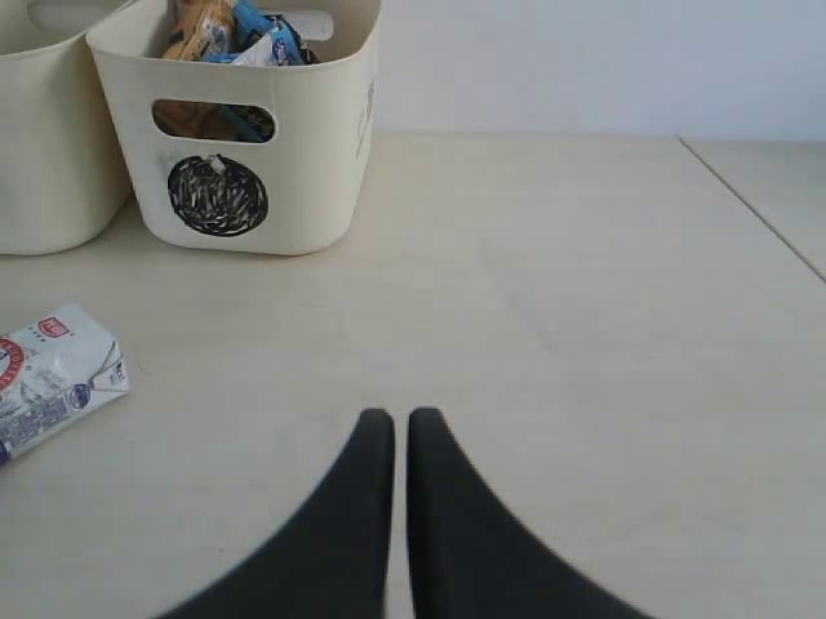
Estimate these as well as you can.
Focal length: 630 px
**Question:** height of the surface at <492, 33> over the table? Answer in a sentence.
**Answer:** Its height is 4.1 inches.

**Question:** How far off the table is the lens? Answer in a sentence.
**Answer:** The camera is at 10.6 inches.

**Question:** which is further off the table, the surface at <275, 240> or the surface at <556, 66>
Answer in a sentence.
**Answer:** It's the surface at <556, 66>.

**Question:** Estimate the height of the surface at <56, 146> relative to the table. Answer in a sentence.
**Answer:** Its height is 3.3 inches.

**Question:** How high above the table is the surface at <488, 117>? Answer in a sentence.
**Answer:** It's 0.8 inches up.

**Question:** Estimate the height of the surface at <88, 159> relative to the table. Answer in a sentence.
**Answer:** Its height is 2.6 inches.

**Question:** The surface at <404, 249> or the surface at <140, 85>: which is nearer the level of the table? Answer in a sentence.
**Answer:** The surface at <404, 249> is lower.

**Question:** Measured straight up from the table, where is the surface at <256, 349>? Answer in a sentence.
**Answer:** Its height is 0.0 inches.

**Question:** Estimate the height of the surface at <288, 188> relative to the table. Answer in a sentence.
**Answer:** It's 2.5 inches up.

